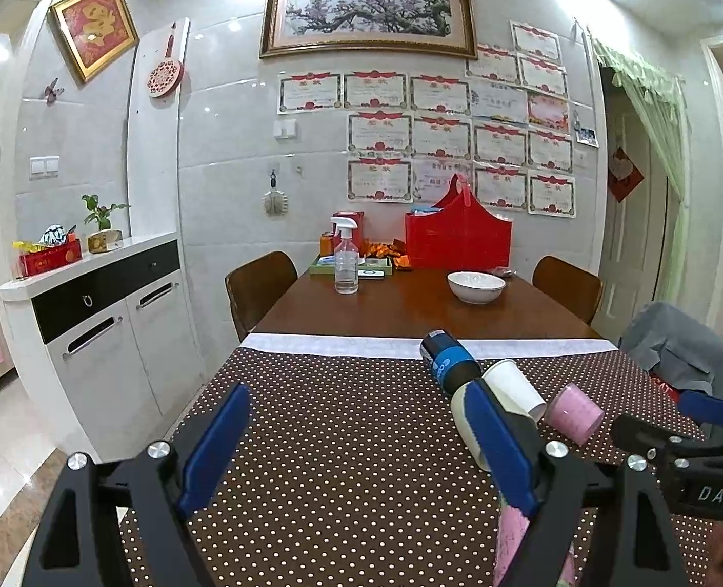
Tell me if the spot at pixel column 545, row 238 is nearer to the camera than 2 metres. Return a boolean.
True

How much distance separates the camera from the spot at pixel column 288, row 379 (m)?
0.483

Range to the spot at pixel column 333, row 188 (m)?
1.281

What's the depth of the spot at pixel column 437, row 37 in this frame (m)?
1.023

